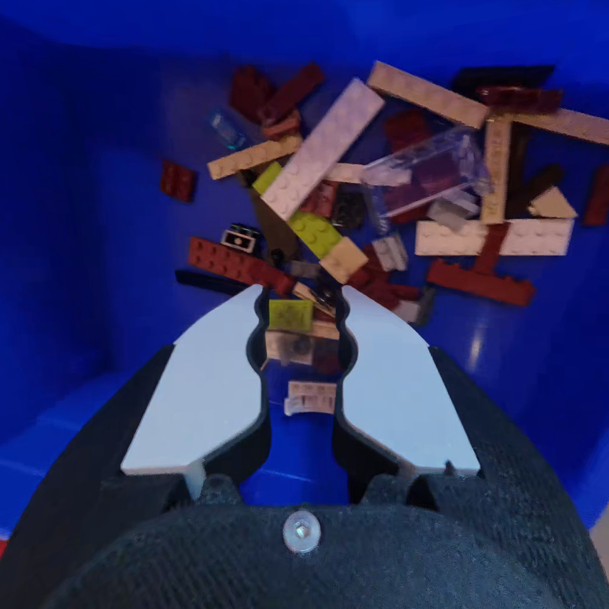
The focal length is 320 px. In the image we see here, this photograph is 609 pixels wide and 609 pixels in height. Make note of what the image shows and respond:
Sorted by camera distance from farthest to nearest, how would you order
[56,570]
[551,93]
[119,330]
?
[119,330] > [551,93] > [56,570]

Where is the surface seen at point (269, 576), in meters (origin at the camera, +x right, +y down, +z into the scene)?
(-0.005, 0.038, 0.044)

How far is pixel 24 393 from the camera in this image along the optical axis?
0.552 feet

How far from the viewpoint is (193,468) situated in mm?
62

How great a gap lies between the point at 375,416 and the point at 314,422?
0.433 feet

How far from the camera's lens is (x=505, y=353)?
0.170 m

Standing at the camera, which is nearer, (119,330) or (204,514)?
(204,514)

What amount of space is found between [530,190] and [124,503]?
170 millimetres

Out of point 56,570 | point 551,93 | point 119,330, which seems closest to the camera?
point 56,570

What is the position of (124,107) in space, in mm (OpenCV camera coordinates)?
(-90, -97, 161)

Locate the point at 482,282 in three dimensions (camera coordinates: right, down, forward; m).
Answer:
(0.084, -0.010, 0.152)

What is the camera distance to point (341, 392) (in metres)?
0.079

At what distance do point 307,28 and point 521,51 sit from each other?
0.073 metres

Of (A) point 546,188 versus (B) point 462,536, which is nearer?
(B) point 462,536

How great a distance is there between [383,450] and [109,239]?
18.9cm

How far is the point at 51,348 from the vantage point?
0.179 metres

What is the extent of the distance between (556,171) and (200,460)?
165mm

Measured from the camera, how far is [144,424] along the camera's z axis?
69 mm

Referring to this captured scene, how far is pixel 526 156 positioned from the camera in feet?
0.458

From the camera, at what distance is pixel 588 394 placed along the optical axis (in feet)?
0.455

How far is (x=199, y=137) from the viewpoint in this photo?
0.160 metres

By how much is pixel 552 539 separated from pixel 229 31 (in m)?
0.176
